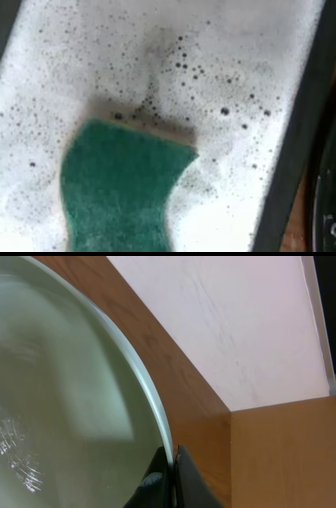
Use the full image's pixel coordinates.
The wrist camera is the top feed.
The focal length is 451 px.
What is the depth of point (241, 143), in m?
0.28
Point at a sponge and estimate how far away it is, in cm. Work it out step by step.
Pixel: (121, 224)
Endpoints: (66, 225), (168, 243)
Apparent span = √((168 − 66)² + (243 − 225)²) = 104 px
True span ≈ 5.8 cm
Depth = focal length × true span / apparent span = 451 × 5.8 / 104 = 25.2 cm
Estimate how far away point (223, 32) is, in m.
0.28
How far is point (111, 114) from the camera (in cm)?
26.9
